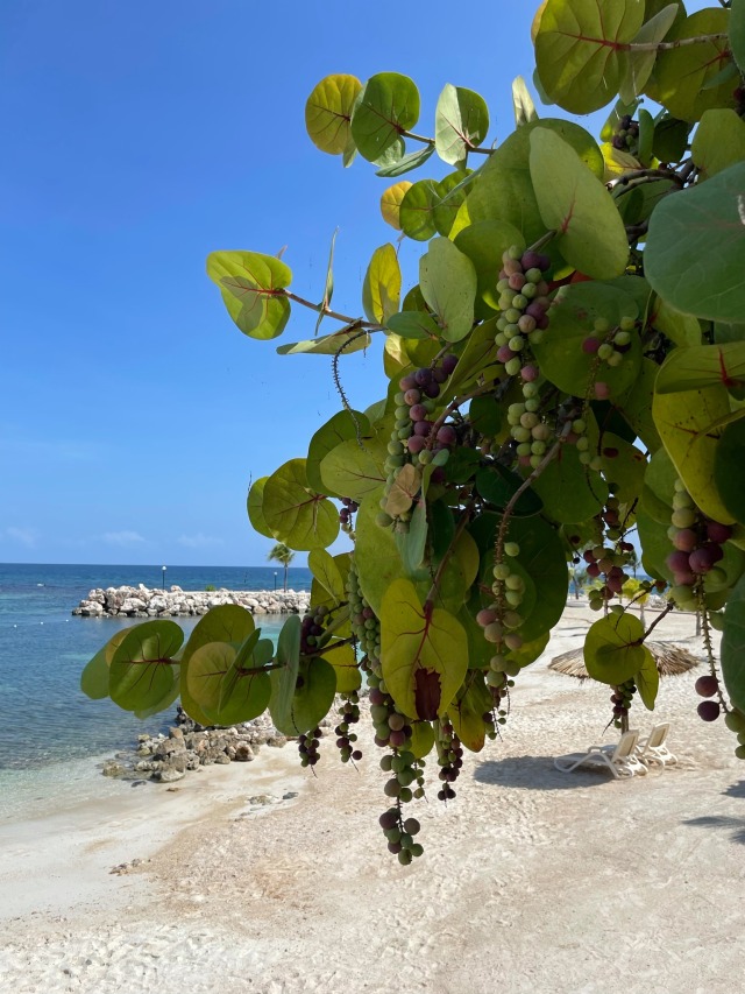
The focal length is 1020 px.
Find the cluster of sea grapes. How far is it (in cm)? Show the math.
Location: (419, 428)
Opposite edges: (389, 526), (442, 355)
Apparent size = sqrt((442 - 389)**2 + (526 - 355)**2) = 179 px
True size ~ 18.2 cm
Depth = focal length * true size / apparent size = 1020 * 18.2 / 179 = 103.7 cm
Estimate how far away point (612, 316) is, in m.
1.03
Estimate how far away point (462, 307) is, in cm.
103.8
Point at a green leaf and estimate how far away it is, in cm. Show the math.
Location: (576, 208)
Opposite edges: (536, 128), (614, 275)
Apparent size = sqrt((614 - 536)**2 + (275 - 128)**2) = 166 px
True size ~ 16.7 cm
Depth = focal length * true size / apparent size = 1020 * 16.7 / 166 = 102.6 cm
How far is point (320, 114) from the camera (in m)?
1.15
